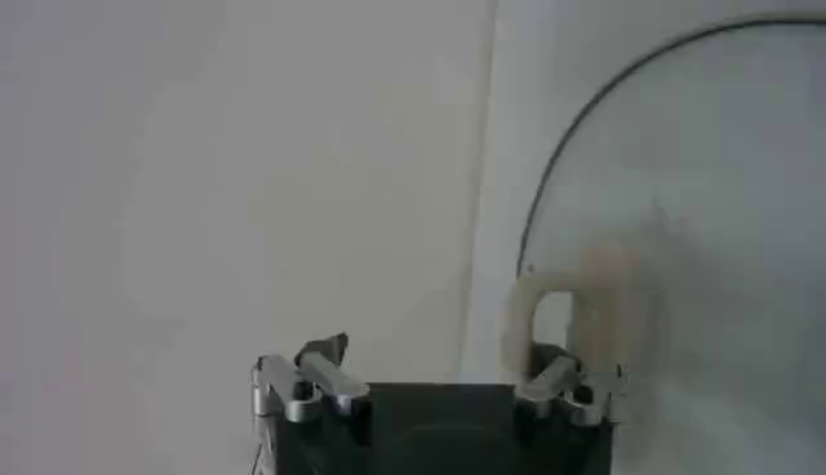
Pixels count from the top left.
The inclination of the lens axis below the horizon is 10 degrees.
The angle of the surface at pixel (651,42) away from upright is 90 degrees.
